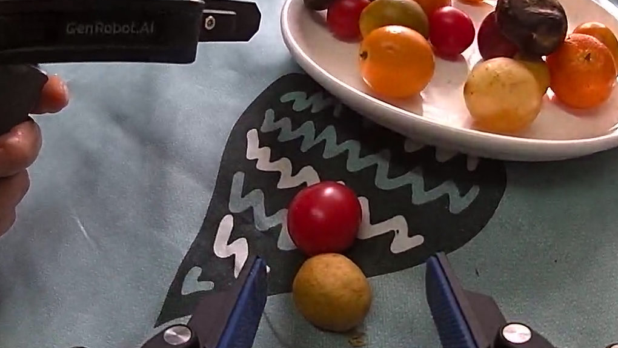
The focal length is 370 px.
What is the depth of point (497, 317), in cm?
8.5
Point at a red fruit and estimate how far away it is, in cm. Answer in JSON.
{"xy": [345, 9], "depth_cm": 22.6}
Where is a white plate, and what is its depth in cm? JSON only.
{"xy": [604, 121], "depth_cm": 17.8}
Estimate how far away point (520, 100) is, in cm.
15.4
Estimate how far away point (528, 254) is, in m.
0.141
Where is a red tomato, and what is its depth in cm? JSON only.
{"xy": [325, 211], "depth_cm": 13.7}
